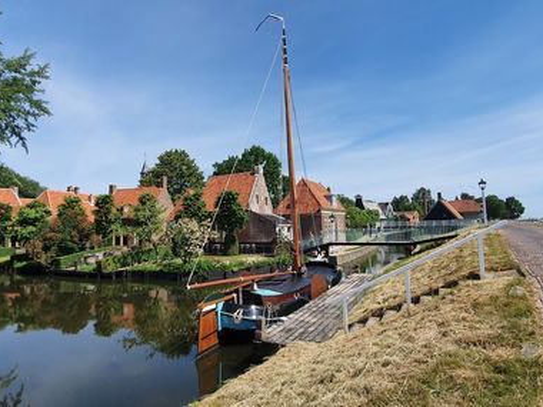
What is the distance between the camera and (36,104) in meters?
21.6

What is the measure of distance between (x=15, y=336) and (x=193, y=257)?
1623cm

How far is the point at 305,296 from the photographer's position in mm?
18288

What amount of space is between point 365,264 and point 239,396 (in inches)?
1385

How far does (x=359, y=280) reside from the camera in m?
21.3

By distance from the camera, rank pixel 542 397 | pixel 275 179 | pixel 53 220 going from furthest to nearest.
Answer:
pixel 275 179 > pixel 53 220 > pixel 542 397

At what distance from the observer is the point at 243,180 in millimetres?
51363

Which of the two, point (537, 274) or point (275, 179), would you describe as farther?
point (275, 179)

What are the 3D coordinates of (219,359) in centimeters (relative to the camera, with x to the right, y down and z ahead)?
(-168, 499, 1356)

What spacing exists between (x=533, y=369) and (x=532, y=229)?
32.7 m

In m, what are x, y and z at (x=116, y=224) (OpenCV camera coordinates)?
(-14.51, 2.00, 39.43)

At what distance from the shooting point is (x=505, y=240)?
18.3 m

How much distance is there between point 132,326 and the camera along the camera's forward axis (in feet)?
60.2

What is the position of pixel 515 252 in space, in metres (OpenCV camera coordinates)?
(8.25, 1.65, 14.49)

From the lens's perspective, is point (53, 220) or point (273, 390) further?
point (53, 220)

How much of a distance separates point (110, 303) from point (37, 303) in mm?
4395

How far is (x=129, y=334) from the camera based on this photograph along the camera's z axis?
16906mm

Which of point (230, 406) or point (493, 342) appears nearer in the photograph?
point (493, 342)

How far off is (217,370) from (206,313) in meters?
1.95

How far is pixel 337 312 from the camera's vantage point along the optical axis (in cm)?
1355

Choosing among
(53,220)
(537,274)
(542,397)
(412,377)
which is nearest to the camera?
(542,397)

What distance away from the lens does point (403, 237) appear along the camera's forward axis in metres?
35.9

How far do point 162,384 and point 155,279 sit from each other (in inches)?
804
